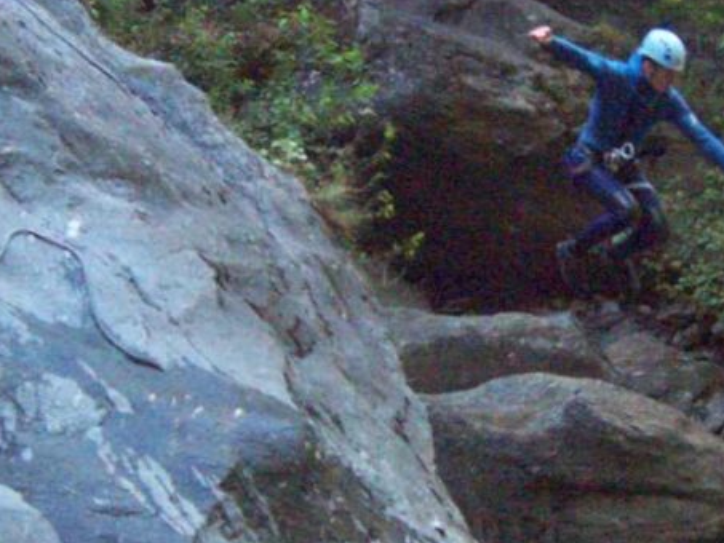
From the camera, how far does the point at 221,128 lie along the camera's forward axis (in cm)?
701

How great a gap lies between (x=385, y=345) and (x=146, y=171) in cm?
161

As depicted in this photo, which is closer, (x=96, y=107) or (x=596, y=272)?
(x=96, y=107)

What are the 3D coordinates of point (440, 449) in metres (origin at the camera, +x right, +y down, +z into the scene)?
(0.54, 1.23, 9.63)

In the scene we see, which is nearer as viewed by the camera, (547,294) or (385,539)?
(385,539)

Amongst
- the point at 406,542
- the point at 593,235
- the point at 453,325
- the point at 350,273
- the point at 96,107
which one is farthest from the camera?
the point at 453,325

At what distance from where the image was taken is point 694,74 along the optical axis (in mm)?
15850

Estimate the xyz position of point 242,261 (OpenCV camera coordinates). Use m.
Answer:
(-0.47, -0.04, 5.57)

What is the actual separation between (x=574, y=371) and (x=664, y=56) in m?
3.81

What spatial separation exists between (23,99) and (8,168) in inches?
18.8

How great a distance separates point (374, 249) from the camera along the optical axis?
1501 centimetres

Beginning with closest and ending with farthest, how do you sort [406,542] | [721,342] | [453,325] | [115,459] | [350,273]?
[115,459] < [406,542] < [350,273] < [453,325] < [721,342]

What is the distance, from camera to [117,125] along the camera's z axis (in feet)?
18.8

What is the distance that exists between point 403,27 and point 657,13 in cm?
374

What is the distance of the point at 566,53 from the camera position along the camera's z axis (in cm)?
834

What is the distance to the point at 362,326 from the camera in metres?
6.50

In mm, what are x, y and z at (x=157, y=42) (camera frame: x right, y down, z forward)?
(-1675, -1899, 11739)

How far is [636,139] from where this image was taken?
9.10 meters

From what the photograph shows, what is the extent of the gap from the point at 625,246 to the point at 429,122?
594cm

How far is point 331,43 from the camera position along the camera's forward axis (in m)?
13.2

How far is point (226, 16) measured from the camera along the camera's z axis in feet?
41.7

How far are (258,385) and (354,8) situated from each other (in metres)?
11.1

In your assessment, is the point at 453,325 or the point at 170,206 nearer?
the point at 170,206
